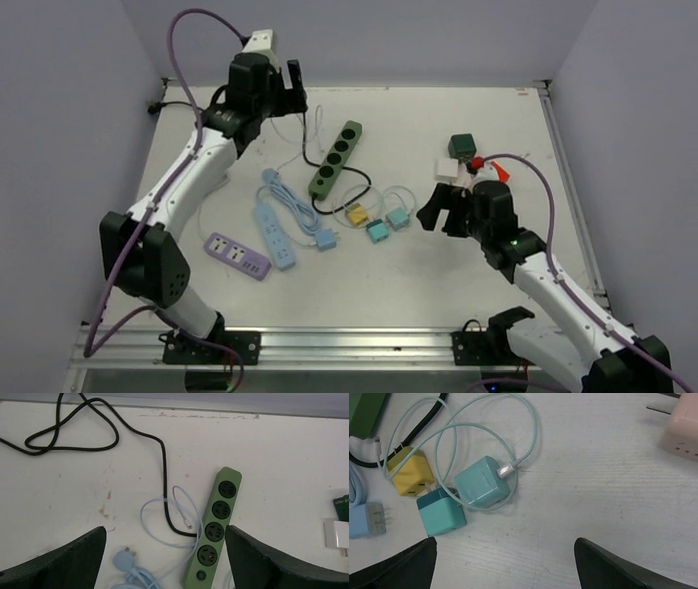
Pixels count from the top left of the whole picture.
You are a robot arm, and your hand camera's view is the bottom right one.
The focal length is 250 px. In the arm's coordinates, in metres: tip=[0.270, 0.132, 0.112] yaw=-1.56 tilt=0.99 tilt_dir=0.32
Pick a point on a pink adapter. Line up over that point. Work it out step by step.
Pink adapter: at (688, 427)
Spot straight below the gripper: (551, 536)
Offset right in the image ~ 0.101 m
Offset up in the image ~ 0.070 m
Image right, in the arm's axes = (cos(yaw), sin(yaw)) = (cos(-1.56), sin(-1.56)) = (0.011, -1.000)
Image up, in the arm's axes = (-sin(yaw), cos(yaw)) = (1.000, 0.011)
Move = offset right * image right + offset up * image up = 0.101 * (0.011, -1.000) + 0.070 * (1.000, 0.011) = (0.071, -0.100) m
Target = tip + move = (0.270, 0.132) + (0.071, -0.100) = (0.341, 0.032) m
Length of the move = sqrt(0.071**2 + (-0.100)**2) = 0.123 m
Lined up already (within 0.02 m)? 0.123 >= 0.02, so no
